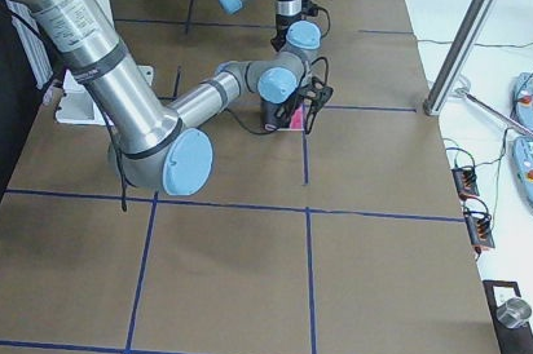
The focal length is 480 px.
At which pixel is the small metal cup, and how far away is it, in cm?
(515, 313), 108.0 cm
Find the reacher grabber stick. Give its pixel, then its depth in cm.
(462, 85), 164.9 cm
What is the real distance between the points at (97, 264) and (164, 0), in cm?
113.1
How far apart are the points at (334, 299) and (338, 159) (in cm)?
43.1
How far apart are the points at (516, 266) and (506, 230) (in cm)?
11.6
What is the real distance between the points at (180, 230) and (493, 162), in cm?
99.8
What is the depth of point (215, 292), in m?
1.101
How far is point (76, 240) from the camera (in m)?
1.183
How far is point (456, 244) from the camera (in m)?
1.173
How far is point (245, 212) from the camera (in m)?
1.229
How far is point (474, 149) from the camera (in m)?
1.493
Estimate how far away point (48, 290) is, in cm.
110.3
